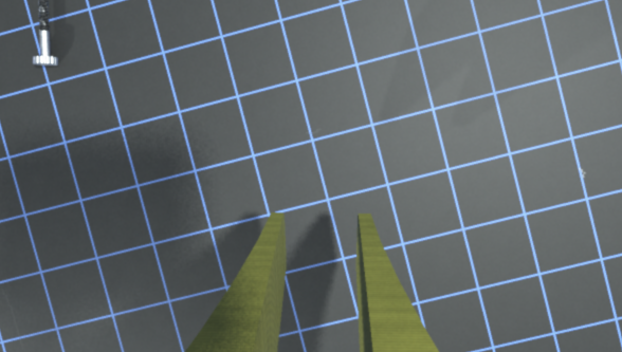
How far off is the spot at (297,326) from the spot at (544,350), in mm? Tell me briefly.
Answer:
It comes to 80 millimetres.
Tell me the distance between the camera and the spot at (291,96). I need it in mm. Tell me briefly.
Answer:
Close to 162 millimetres.
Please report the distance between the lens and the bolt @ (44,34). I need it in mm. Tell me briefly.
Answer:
Depth: 161 millimetres.
